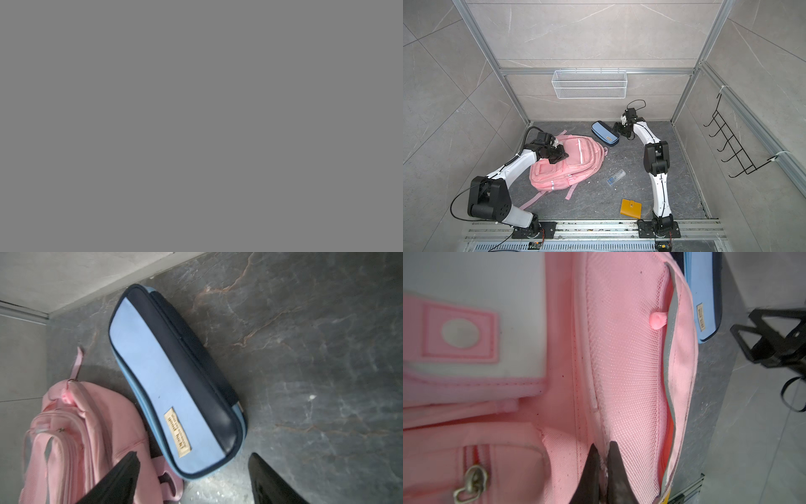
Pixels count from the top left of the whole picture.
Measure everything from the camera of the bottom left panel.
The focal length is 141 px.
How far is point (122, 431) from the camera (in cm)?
23.0
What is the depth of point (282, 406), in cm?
14.4
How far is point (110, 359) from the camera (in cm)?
29.6
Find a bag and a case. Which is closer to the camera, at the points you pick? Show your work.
Bag: pixel (65, 437), depth ≈ 22.0 cm
Case: pixel (174, 387), depth ≈ 16.2 cm
Depths: 16.2 < 22.0
Closer to the camera: case
